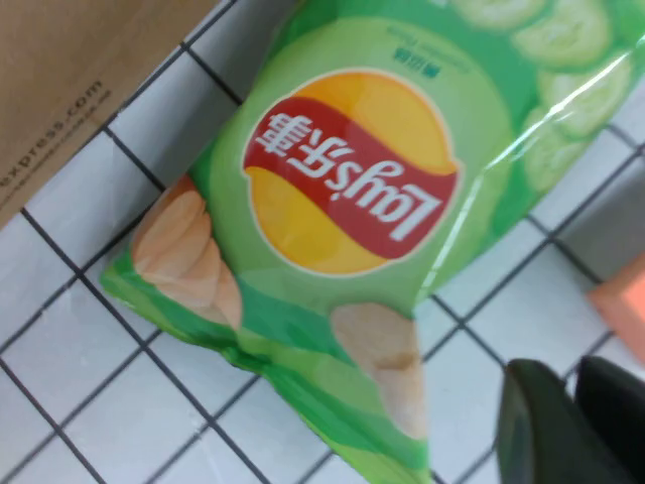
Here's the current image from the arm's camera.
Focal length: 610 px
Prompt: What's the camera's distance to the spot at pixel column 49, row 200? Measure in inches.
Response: That's 10.2 inches.

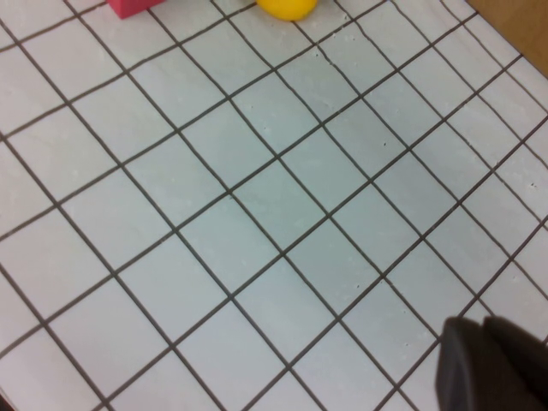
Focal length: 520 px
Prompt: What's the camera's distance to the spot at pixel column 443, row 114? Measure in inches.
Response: That's 14.5 inches.

